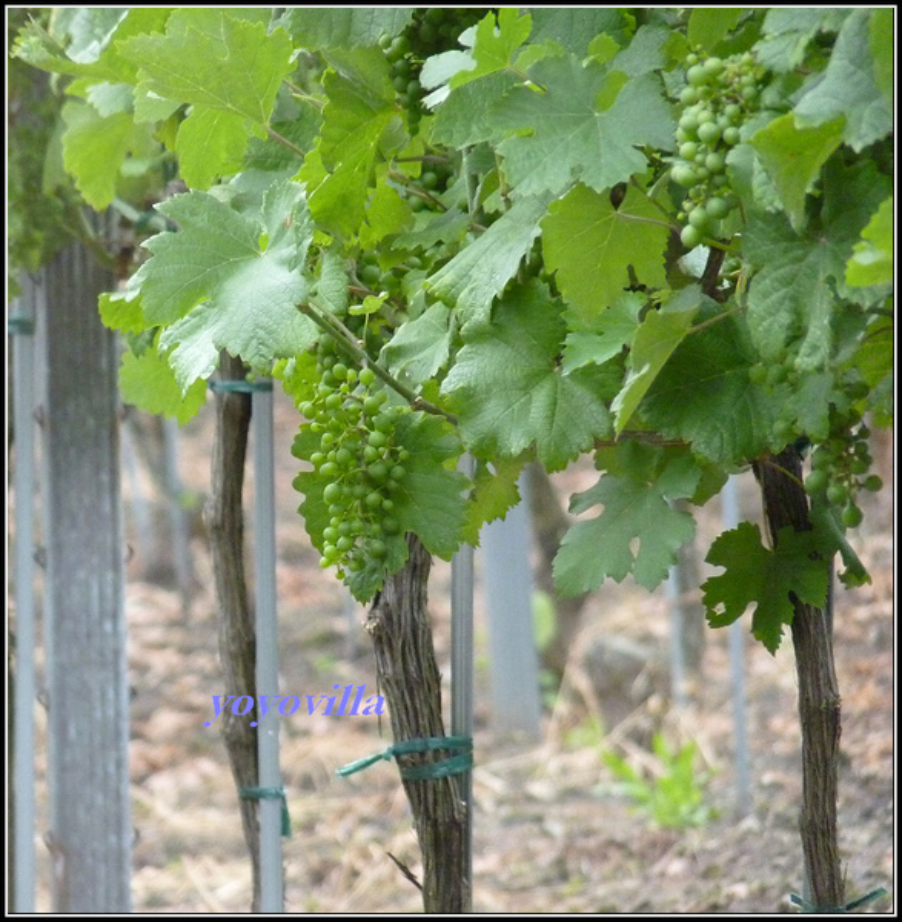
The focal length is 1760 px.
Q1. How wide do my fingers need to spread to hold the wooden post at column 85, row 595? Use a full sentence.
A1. The wooden post at column 85, row 595 is roughly 0.07m across.

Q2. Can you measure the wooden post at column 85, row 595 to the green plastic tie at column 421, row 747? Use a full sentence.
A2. The vector from the wooden post at column 85, row 595 to the green plastic tie at column 421, row 747 has a length of 0.51m.

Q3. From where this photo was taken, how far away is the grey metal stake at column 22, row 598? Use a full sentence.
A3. Seen from the camera, the grey metal stake at column 22, row 598 lies at a depth of 1.59m.

